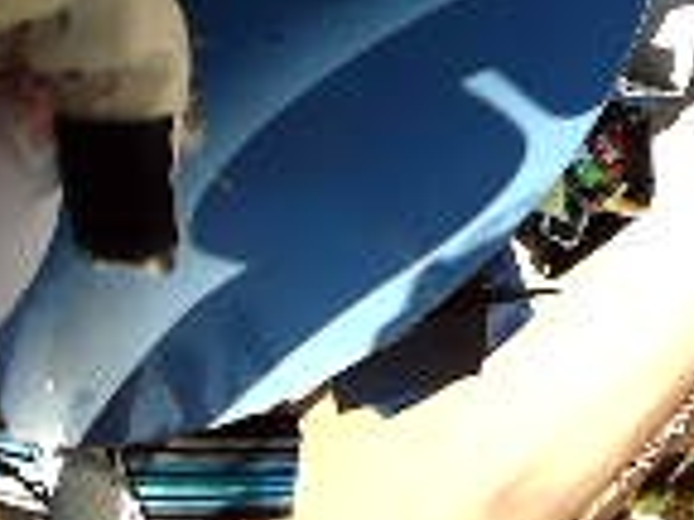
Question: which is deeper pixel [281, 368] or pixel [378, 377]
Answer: Pixel [378, 377]

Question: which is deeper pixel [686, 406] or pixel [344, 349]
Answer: Pixel [686, 406]

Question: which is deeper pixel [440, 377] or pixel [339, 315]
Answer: Pixel [440, 377]

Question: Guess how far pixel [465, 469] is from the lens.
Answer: 179.7 cm

